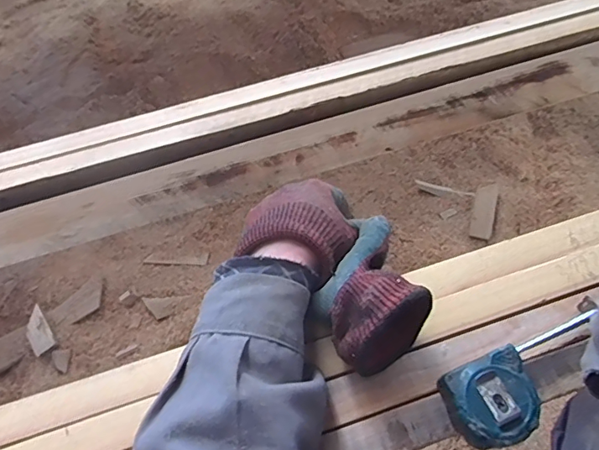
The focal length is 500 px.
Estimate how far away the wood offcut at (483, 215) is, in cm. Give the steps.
Edges: (488, 184), (479, 239)
Real size ≈ 11.6 cm
Size in the image = √((488 − 479)² + (239 − 184)²) = 56 px
Depth = focal length × real size / size in the image = 500 × 11.6 / 56 = 103.6 cm
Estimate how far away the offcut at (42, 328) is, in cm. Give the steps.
Edges: (33, 307), (53, 347)
Real size ≈ 8.1 cm
Size in the image = √((53 − 33)² + (347 − 307)²) = 45 px
Depth = focal length × real size / size in the image = 500 × 8.1 / 45 = 90.0 cm
